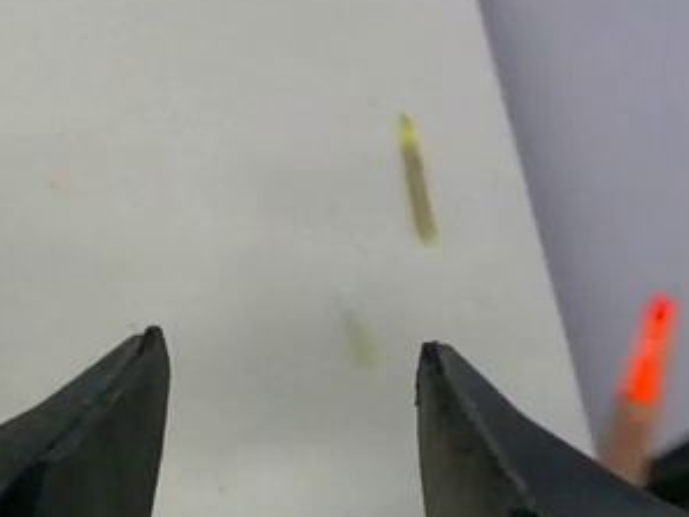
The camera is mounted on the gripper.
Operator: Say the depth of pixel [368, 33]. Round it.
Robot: 0.72 m, roughly.
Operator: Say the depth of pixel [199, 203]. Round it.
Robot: 0.53 m, roughly.
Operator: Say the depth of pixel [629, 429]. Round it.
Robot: 0.22 m, roughly.
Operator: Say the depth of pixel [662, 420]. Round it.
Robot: 0.83 m, roughly.
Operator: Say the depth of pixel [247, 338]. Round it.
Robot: 0.53 m, roughly.
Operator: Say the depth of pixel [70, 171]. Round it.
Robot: 0.47 m, roughly.
